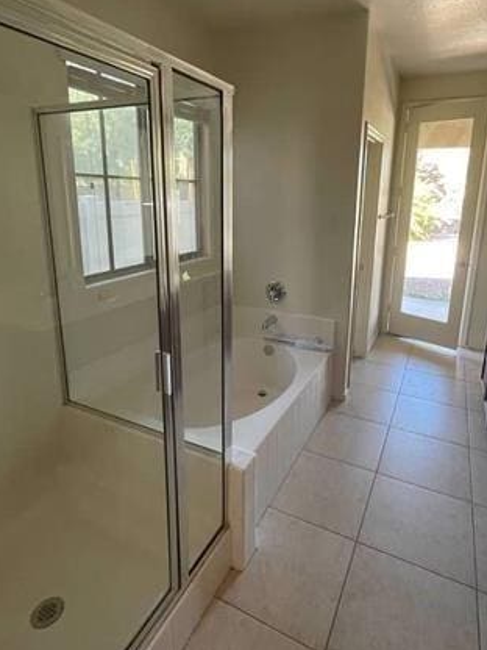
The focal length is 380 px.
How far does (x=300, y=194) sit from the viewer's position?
2650mm

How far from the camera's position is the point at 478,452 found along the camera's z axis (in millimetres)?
2466

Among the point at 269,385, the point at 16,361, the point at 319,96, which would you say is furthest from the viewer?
the point at 269,385

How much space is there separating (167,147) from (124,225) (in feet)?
2.55

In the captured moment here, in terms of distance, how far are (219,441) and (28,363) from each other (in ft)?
3.23

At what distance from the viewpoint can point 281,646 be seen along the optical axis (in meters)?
1.53

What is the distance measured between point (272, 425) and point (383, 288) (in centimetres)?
266

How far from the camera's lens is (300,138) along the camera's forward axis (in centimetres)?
254

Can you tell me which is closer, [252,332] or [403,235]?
[252,332]

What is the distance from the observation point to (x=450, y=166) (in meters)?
3.39

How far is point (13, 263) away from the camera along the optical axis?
5.70ft

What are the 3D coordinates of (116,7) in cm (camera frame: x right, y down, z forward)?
(-66, -165, 182)

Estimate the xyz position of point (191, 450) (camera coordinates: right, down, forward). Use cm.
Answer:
(-20, 48, 162)

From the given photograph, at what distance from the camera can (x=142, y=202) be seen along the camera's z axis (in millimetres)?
1378

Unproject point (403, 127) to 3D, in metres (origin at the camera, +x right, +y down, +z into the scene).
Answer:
(1.60, -1.98, 3.48)

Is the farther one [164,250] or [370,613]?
[370,613]

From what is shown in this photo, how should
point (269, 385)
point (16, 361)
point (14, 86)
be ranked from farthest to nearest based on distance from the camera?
point (269, 385) → point (16, 361) → point (14, 86)

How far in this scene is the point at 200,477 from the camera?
1662mm

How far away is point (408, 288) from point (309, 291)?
5.72 feet

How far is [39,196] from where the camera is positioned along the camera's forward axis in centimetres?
176

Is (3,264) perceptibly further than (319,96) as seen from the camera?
No

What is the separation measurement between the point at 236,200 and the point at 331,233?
80 centimetres

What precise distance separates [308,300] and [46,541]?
2009 millimetres
